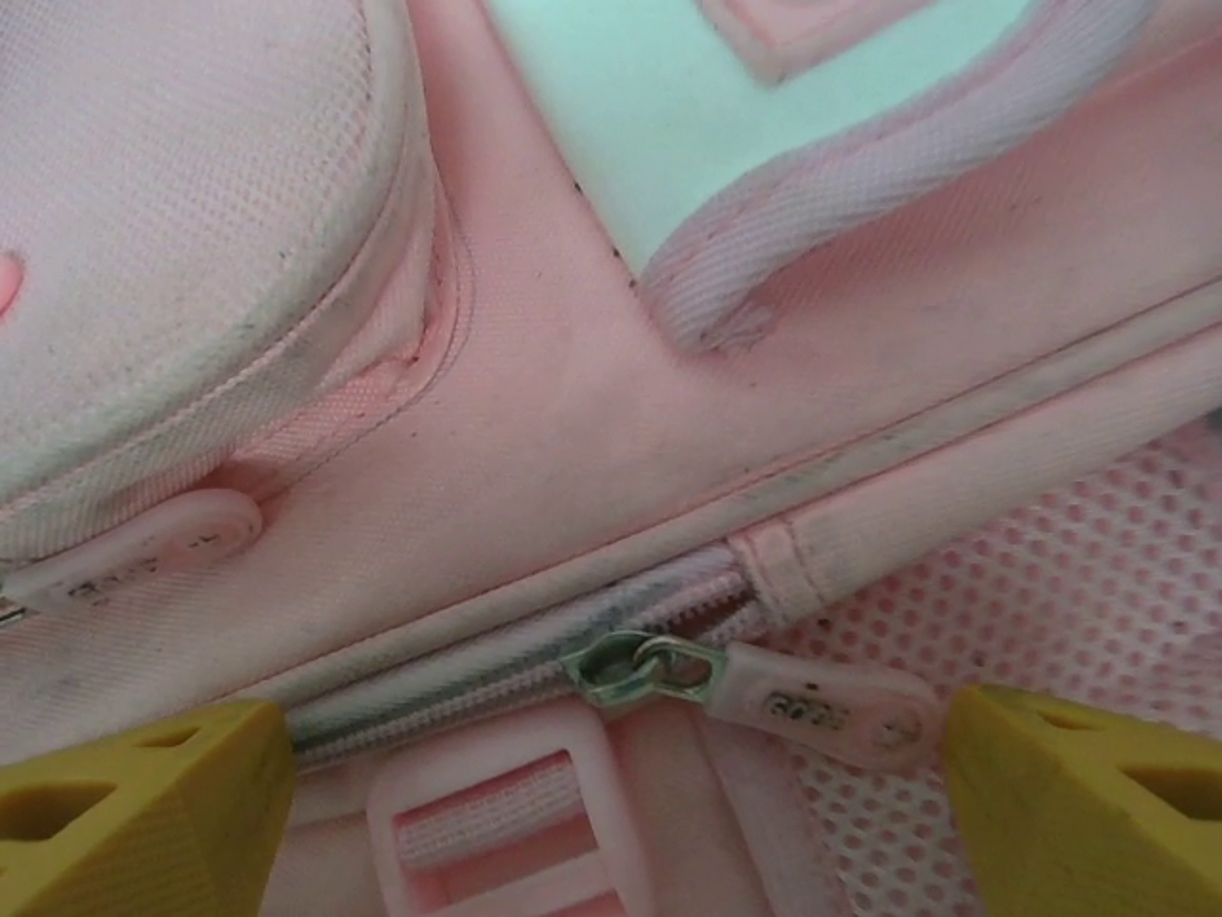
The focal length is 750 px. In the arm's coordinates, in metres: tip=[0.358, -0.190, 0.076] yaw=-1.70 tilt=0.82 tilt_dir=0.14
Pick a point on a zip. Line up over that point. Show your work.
Zip: pixel (461, 698)
Going straight down, the gripper lands at: (613, 725)
Offset right in the picture ≈ -0.019 m
Offset up in the picture ≈ 0.004 m
Picture right, in the arm's axes = (cos(yaw), sin(yaw)) = (cos(-1.70), sin(-1.70)) = (-0.129, -0.992)
Picture up, in the arm's axes = (-sin(yaw), cos(yaw)) = (0.992, -0.129)
Move = offset right × picture right + offset up × picture up = -0.019 × (-0.129, -0.992) + 0.004 × (0.992, -0.129) = (0.006, 0.018) m
Goal = tip + move = (0.358, -0.190) + (0.006, 0.018) = (0.364, -0.172) m
Distance to move = √(0.006² + 0.018²) = 0.019 m
Lined up before moving (within 0.02 m)? 0.019 < 0.02, so yes
